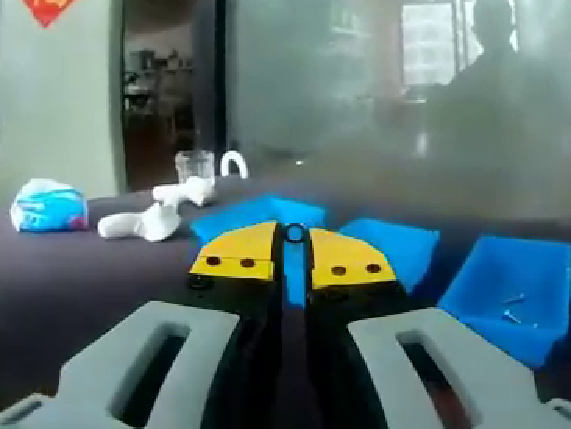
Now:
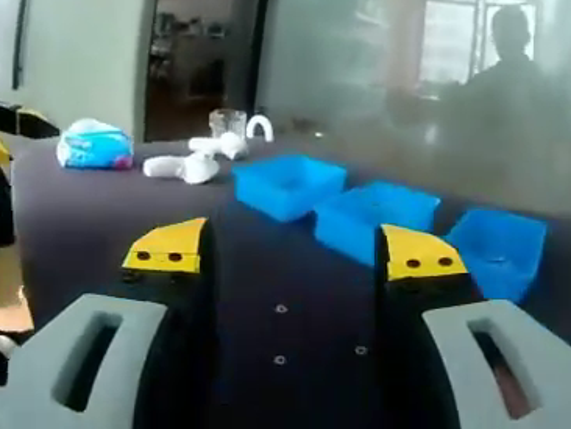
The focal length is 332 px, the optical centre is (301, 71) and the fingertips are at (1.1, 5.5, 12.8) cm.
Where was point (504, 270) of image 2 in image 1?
[530, 327]
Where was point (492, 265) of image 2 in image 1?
[511, 315]
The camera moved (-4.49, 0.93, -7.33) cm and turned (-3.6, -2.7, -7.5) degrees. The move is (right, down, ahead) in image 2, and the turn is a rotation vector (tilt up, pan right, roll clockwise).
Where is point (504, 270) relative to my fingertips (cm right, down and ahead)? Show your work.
Same point in image 1: (530, 327)
Lens distortion: too large to triangulate
Estimated depth ≈ 23.9 cm
Right of the camera ≈ 20.2 cm
Down from the camera ≈ 19.8 cm
From the fingertips = (right, down, depth) - fingertips = (20.2, 19.8, 23.9) - (1.1, 5.5, 12.8) = (19.1, 14.3, 11.1) cm
Between the fingers? no
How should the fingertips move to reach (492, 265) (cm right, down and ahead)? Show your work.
Same point in image 1: (511, 315)
Lens distortion: too large to triangulate
Estimated depth ≈ 24.8 cm
Right of the camera ≈ 19.0 cm
Down from the camera ≈ 19.4 cm
From the fingertips = (right, down, depth) - fingertips = (19.0, 19.4, 24.8) - (1.1, 5.5, 12.8) = (17.9, 13.9, 12.0) cm
Between the fingers? no
